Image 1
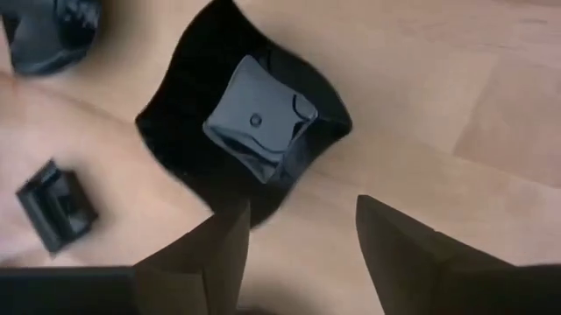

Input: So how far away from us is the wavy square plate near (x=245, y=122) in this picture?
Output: 163 millimetres
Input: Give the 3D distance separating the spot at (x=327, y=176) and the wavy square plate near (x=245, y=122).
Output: 55 millimetres
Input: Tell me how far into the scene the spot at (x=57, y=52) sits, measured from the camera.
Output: 177 millimetres
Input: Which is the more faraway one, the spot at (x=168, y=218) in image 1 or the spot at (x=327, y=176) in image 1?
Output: the spot at (x=168, y=218) in image 1
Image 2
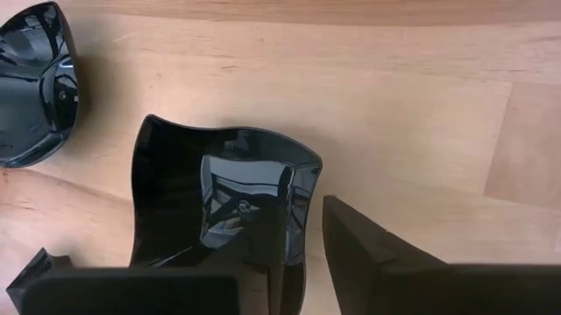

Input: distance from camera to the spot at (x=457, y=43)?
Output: 113 millimetres
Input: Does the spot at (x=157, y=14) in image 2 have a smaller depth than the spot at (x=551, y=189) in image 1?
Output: no
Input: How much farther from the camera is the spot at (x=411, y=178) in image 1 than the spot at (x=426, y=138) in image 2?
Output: 22 millimetres
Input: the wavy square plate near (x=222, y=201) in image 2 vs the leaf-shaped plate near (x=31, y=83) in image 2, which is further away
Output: the leaf-shaped plate
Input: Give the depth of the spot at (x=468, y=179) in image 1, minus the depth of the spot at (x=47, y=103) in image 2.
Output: -36 millimetres
